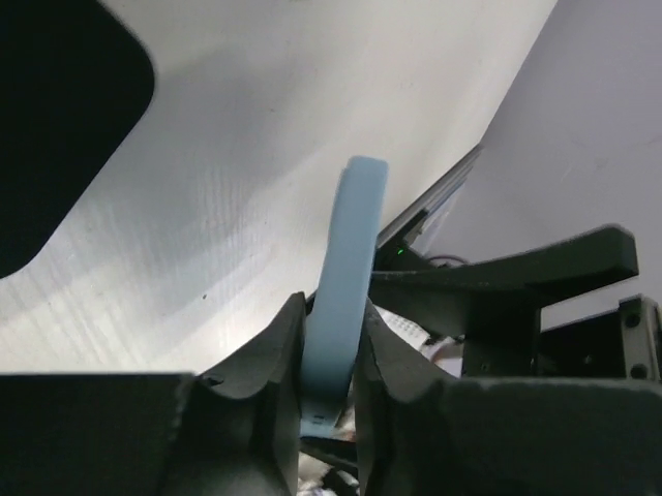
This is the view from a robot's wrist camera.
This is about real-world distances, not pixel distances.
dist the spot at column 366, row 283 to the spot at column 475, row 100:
42.2cm.
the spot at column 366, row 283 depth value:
10.4cm.
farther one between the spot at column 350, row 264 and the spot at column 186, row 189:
The spot at column 186, row 189.
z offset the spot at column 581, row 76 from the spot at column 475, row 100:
10.9cm.
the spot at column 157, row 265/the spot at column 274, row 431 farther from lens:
The spot at column 157, row 265.
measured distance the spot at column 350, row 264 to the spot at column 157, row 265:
10.2cm.
